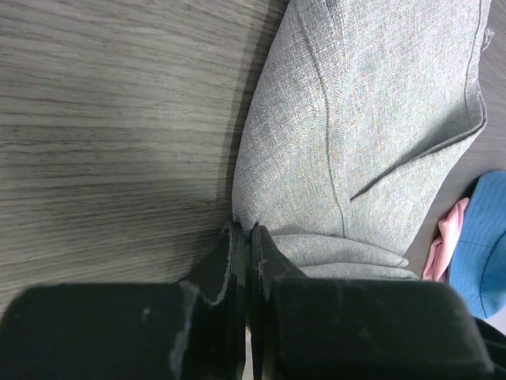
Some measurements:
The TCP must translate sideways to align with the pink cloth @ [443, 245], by 0.227 metres right.
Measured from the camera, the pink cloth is 0.361 metres away.
